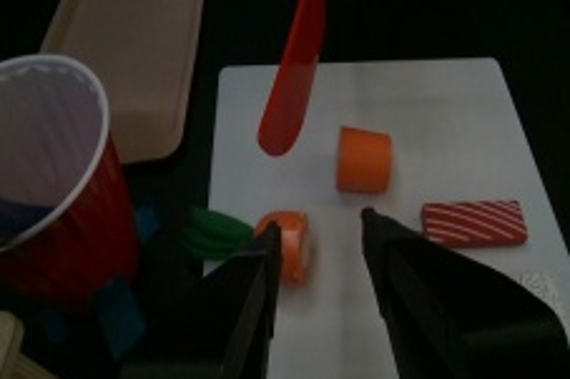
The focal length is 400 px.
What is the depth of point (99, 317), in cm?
27.3
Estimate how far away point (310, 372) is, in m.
0.263
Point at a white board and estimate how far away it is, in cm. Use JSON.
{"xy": [458, 124], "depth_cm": 35.9}
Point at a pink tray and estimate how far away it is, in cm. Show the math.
Position in the image: (134, 38)
Opposite edges: (44, 43), (191, 64)
Span in the image = √((191 − 44)² + (64 − 43)²) = 148 px
Actual span ≈ 14.9 cm
Depth = focal length × actual span ÷ span in the image = 400 × 14.9 ÷ 148 = 40.3 cm
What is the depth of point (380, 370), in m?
0.264
